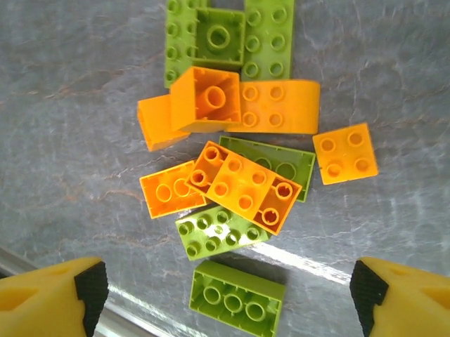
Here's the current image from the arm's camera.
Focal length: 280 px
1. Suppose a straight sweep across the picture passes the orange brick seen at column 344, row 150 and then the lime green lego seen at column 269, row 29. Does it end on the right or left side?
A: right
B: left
B: left
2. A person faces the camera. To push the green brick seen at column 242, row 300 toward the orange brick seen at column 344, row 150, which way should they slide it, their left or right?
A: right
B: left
B: left
